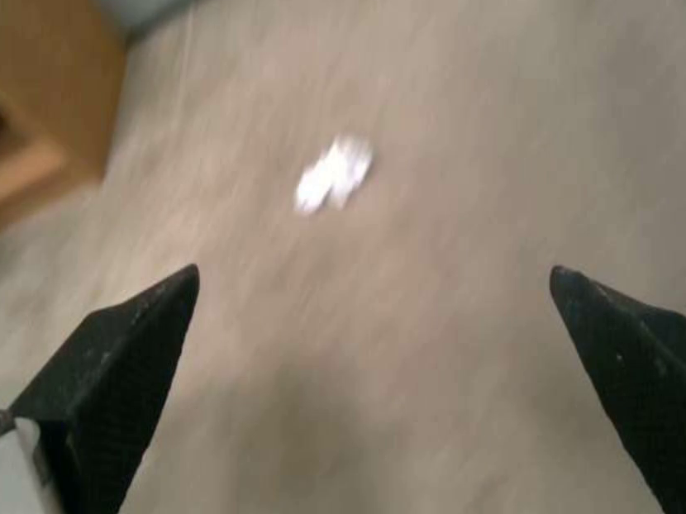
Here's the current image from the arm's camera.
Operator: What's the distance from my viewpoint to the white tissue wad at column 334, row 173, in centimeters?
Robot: 62.2 cm
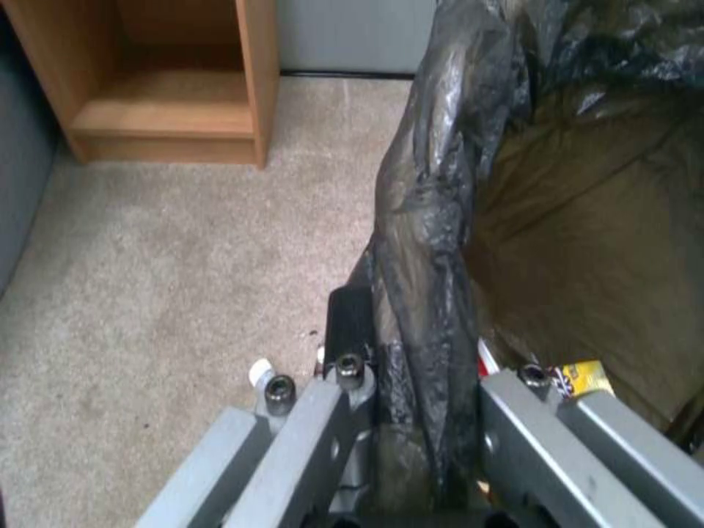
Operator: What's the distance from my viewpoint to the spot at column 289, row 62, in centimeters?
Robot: 107.1 cm
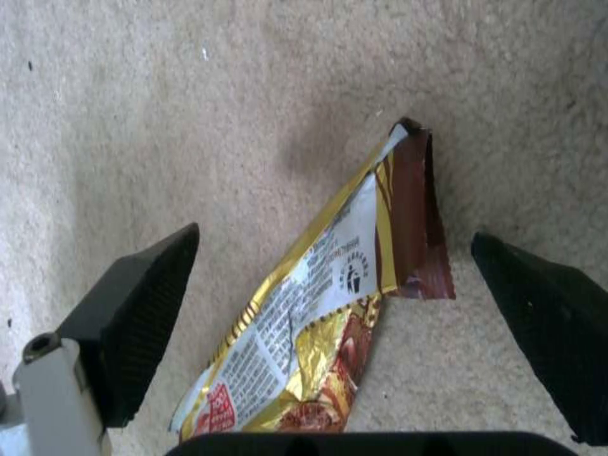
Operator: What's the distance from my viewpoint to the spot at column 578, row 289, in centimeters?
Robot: 8.1 cm
